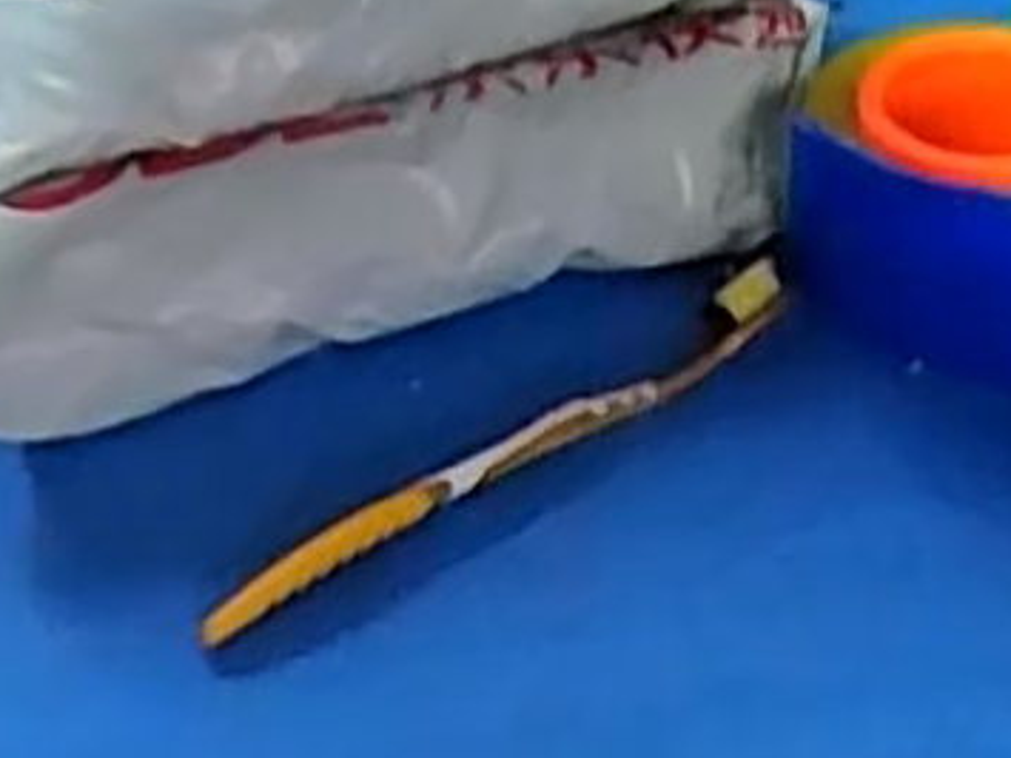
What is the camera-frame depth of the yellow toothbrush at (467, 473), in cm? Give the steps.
Opposite edges: (202, 646), (781, 284)
Actual span across the line of sight ≈ 17.8 cm
Apparent span = √((781 − 202)² + (646 − 284)²) = 683 px
Focal length ≈ 1990 px
Depth = focal length × actual span / apparent span = 1990 × 17.8 / 683 = 51.9 cm
